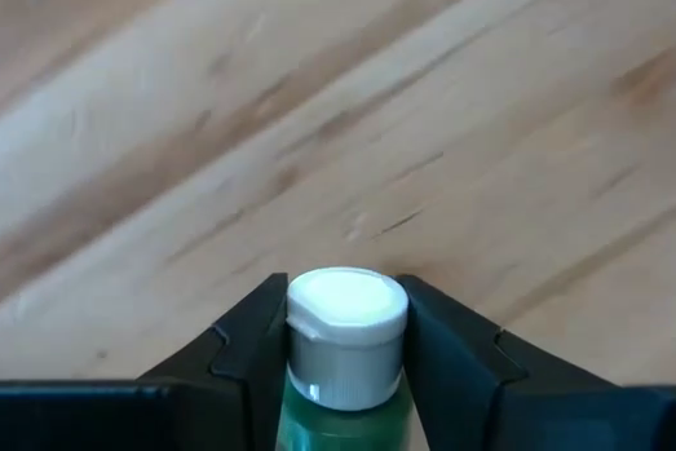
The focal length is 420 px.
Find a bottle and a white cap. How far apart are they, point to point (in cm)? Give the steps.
Bottle: at (345, 407), depth ≈ 8.6 cm
White cap: at (345, 300), depth ≈ 8.7 cm
Difference across the image ≈ 2.2 cm
Depth difference = 8.7 - 8.6 = 0.1 cm
Distance = √(difference across the image² + depth difference²) = √(2.2² + 0.1²) = 2.2 cm
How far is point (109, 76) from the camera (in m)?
0.120
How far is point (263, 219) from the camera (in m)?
0.130
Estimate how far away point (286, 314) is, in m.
0.090
